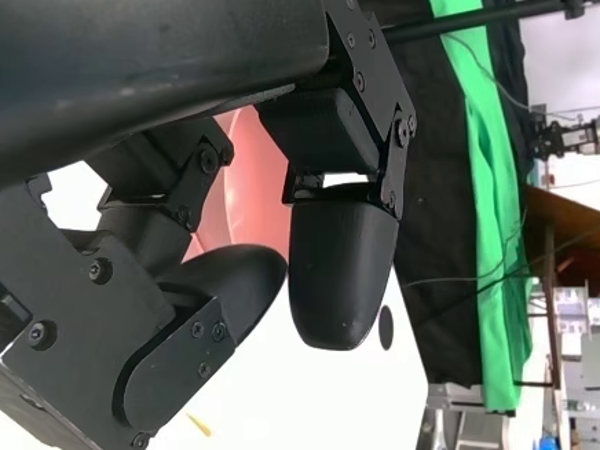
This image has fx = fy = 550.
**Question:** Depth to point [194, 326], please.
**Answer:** 4.1 in

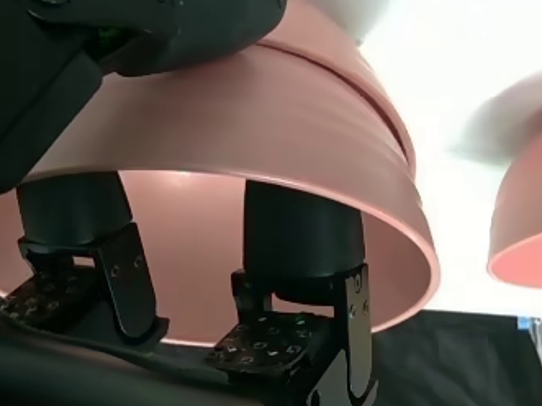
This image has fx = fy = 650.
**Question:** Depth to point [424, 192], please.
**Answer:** 13.2 in

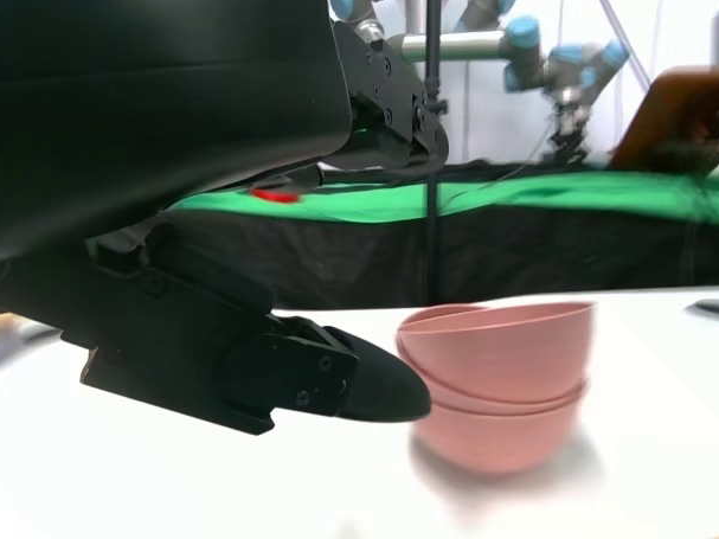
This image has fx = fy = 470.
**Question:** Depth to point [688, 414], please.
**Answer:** 12.6 in

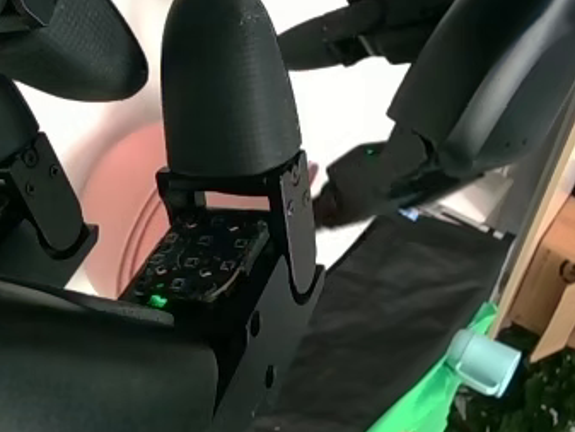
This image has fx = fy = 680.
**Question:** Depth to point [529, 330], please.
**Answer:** 88.8 in

